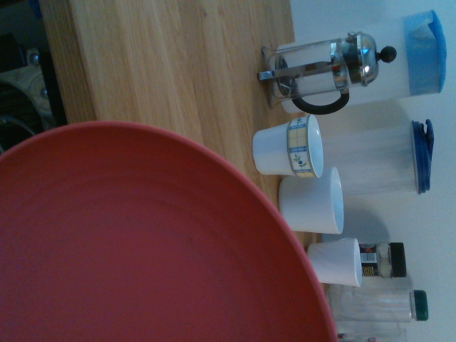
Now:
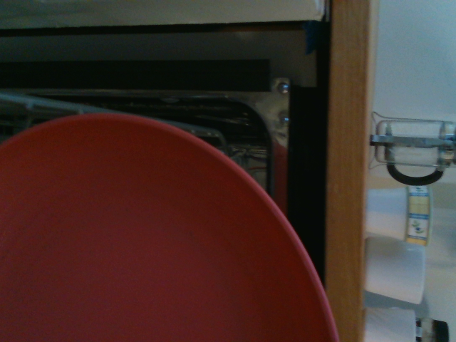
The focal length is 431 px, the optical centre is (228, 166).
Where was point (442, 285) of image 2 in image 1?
[408, 213]
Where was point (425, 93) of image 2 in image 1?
[351, 19]
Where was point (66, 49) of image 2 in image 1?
out of view
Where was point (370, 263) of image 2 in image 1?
[284, 205]
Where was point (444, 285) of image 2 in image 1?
[410, 212]
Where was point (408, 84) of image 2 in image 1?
[332, 14]
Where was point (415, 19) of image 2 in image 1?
out of view
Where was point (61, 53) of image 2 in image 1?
out of view
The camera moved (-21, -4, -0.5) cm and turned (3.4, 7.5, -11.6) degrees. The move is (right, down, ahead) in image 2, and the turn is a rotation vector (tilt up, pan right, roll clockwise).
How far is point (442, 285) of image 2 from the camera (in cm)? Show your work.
Same point in image 1: (408, 213)
Lens distortion: small
Without the rotation = (408, 213) rotated by (-3.4, -7.5, 11.6) degrees = (332, 265)
Parallax in x = 332 - 442 = -110 px
Pixels from centre = 332 - 228 = 104 px
Depth = (focal length * move right - pixels from centre * move ahead) / parallax = (431 * (-21) - 104 * (-0.5)) / (-110) = (-9051 - (-52)) / (-110) = -8999 / (-110) = 81.8 cm
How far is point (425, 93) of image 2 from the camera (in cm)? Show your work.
Same point in image 1: (351, 19)
Lens distortion: small
Without the rotation = (351, 19) rotated by (-3.4, -7.5, 11.6) degrees = (314, 72)
Parallax in x = 314 - 425 = -111 px
Pixels from centre = 314 - 228 = 86 px
Depth = (focal length * move right - pixels from centre * move ahead) / parallax = (431 * (-21) - 86 * (-0.5)) / (-111) = (-9051 - (-43)) / (-111) = -9008 / (-111) = 81.2 cm
